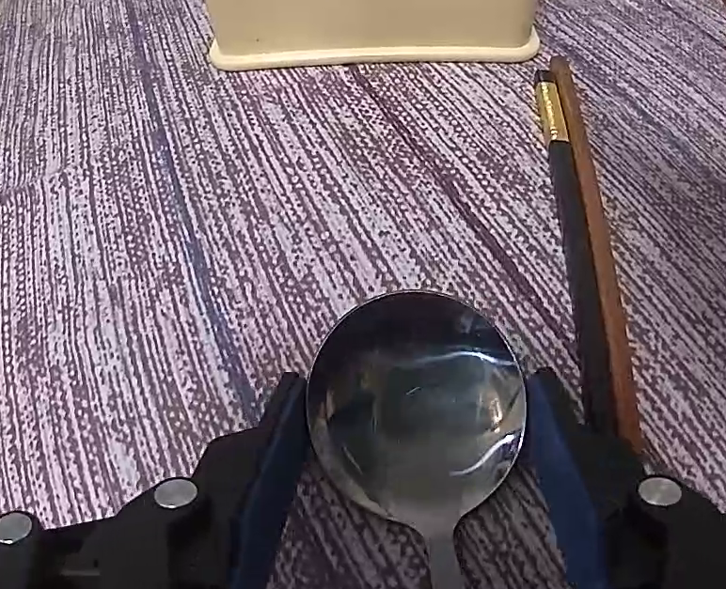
What's the range from the camera to pixel [21, 72]? I need it in meters.

0.228

Compare pixel [530, 166] with pixel [537, 556]: which one is closer to the camera?

pixel [537, 556]

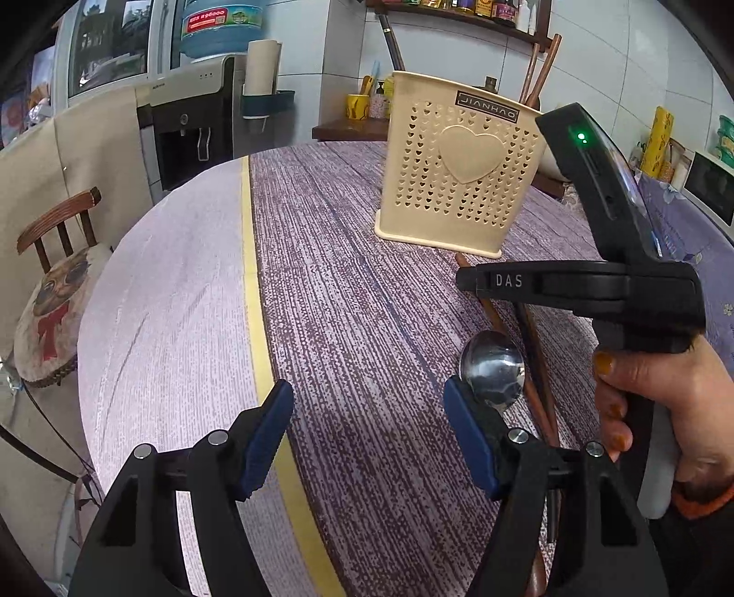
What's the range from the camera to pixel [169, 137]? I need it in meters.

0.573

Compare pixel [334, 543] with pixel [363, 411]: which one is closer to the camera?

pixel [334, 543]

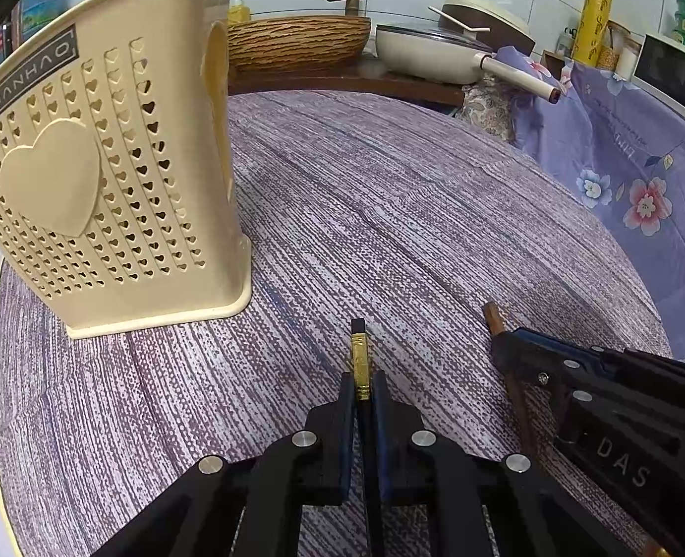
What's the range from the camera to pixel [201, 222]? I need it in meters.

0.107

Compare pixel [139, 129] with pixel [330, 216]: which one is closer to the camera?

pixel [139, 129]

